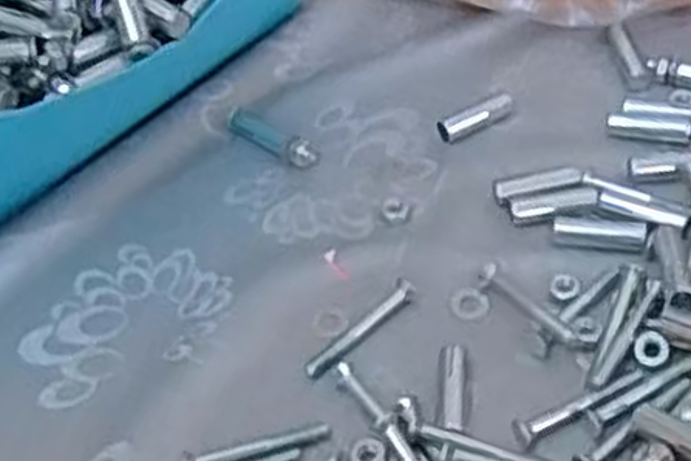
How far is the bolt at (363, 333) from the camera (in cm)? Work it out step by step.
Endpoints: (307, 377), (412, 284)
Real span ~ 5.7 cm
Apparent span = sqrt((412 - 307)**2 + (377 - 284)**2) = 140 px
Focal length ~ 1100 px
Depth = focal length * real span / apparent span = 1100 * 5.7 / 140 = 44.8 cm
